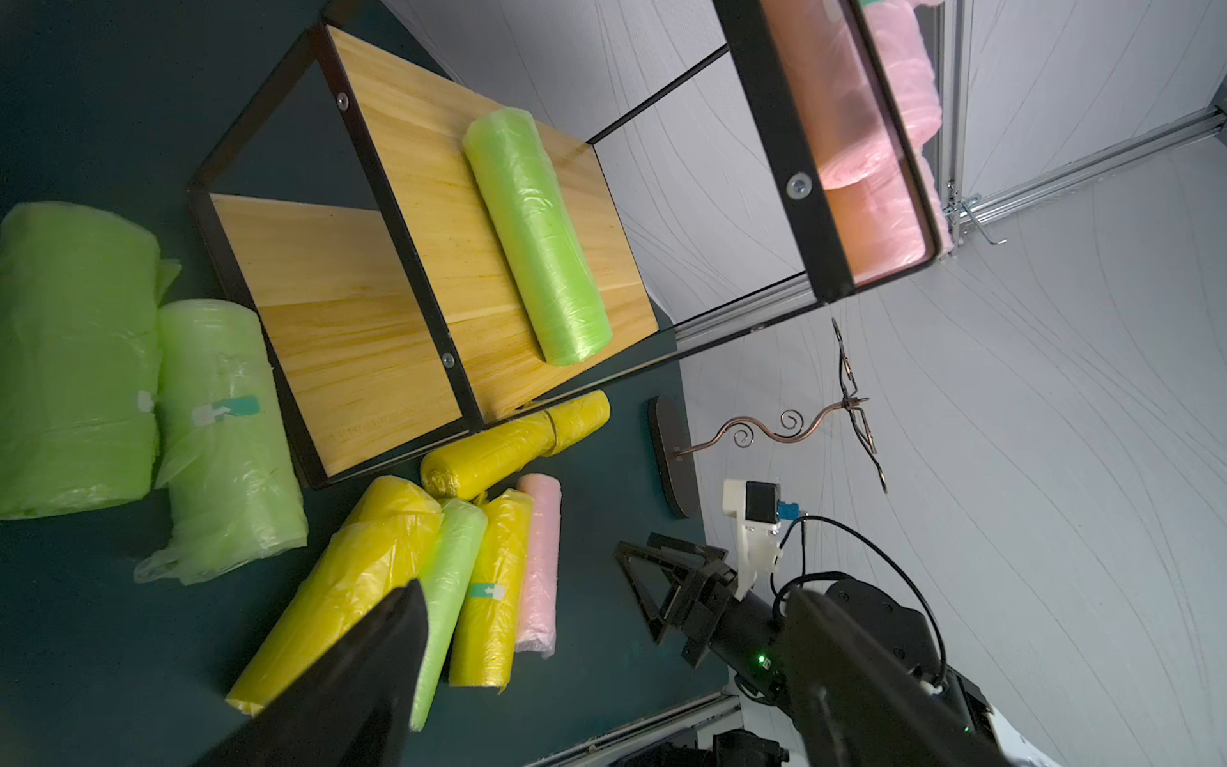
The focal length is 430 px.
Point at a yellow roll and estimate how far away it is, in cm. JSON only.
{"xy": [483, 645], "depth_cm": 33.1}
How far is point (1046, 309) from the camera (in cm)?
72.3
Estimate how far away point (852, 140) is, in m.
0.134
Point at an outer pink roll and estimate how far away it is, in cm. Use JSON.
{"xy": [539, 632], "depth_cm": 37.1}
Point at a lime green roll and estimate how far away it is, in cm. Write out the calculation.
Position in the image: (517, 182)
Endpoints: (503, 249), (572, 223)
Span in the image = sqrt((572 - 503)^2 + (249 - 223)^2) = 74 px
Actual span ≈ 4.4 cm
Distance from the camera = focal length * actual span / span in the image = 430 * 4.4 / 74 = 25.6 cm
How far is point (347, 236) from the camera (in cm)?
37.0
